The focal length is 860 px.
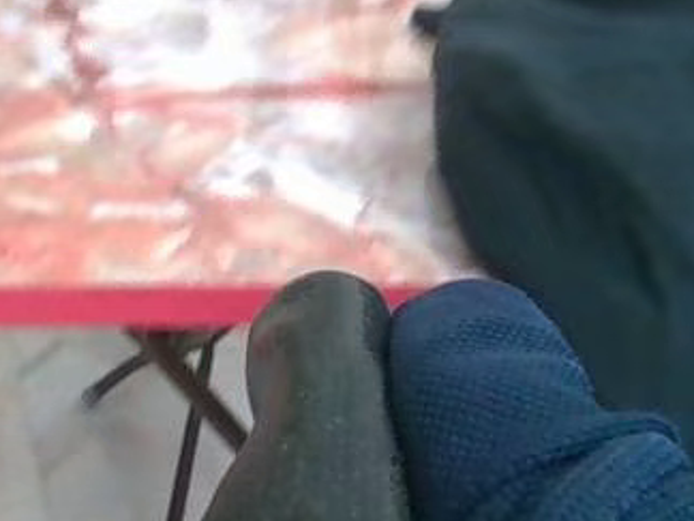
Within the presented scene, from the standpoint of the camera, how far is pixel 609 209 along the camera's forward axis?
19.9 cm

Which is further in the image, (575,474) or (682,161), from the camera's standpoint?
(682,161)

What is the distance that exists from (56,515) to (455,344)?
42.38 inches

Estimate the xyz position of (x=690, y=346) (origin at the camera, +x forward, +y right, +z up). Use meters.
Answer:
(0.185, 0.073, -0.018)

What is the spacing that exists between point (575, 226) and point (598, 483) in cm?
14.8

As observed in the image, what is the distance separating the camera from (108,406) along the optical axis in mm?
1209

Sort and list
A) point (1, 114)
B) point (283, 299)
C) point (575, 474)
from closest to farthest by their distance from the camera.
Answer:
point (575, 474) → point (283, 299) → point (1, 114)

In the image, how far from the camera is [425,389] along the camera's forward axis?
0.077 meters

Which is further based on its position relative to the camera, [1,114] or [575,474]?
[1,114]

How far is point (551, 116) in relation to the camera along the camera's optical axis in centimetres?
21.6

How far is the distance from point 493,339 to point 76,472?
44.02 inches

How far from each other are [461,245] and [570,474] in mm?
167

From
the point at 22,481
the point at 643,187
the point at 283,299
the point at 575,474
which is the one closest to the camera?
the point at 575,474

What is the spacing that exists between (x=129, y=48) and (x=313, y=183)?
153mm

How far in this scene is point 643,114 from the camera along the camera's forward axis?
22.0 cm

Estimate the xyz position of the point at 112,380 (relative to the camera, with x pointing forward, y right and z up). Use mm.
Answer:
(1202, -332, -171)

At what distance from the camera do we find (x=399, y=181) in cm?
27.3

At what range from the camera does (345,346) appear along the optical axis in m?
0.085

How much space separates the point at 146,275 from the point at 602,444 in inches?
7.19

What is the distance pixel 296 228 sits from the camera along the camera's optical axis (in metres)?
0.252

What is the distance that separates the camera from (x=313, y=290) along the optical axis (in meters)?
0.097

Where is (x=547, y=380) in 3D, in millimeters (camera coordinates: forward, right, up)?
(75, 17, -11)

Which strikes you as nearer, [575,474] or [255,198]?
[575,474]
